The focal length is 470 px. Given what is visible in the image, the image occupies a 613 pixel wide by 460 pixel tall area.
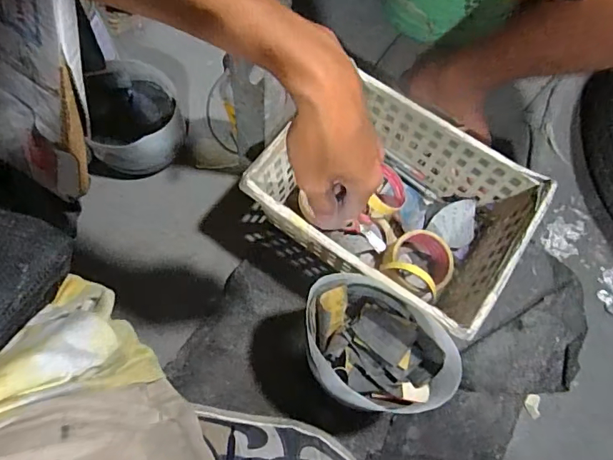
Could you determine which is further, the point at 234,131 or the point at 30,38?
the point at 234,131

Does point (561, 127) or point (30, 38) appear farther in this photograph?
point (561, 127)

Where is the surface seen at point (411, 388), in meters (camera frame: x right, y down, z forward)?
(0.121, 0.182, 0.538)

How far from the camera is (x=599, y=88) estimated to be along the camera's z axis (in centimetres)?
71.1

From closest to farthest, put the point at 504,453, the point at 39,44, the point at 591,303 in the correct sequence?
the point at 39,44, the point at 504,453, the point at 591,303

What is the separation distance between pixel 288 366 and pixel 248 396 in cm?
6.6

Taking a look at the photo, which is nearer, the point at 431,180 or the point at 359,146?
the point at 359,146

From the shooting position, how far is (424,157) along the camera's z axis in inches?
27.13

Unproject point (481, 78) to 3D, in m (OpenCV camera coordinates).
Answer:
(0.235, -0.204, 0.630)

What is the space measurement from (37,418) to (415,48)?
82.1 cm

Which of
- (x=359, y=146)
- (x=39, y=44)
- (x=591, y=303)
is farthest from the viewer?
(x=591, y=303)

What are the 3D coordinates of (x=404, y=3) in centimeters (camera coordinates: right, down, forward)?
(17.1, -39.3, 81.3)

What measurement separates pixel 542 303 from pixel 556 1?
395 millimetres

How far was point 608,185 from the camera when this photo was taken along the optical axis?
0.70 metres

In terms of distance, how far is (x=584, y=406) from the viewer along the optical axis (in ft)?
2.09

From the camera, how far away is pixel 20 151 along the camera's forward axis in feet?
1.89

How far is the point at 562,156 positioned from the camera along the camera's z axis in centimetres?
76.5

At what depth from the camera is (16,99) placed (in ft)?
1.75

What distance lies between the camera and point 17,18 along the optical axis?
0.47 metres

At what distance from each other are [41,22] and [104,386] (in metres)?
0.36

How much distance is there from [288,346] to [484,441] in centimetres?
28.1

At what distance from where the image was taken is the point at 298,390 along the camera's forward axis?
620mm

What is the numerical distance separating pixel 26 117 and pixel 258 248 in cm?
33.7
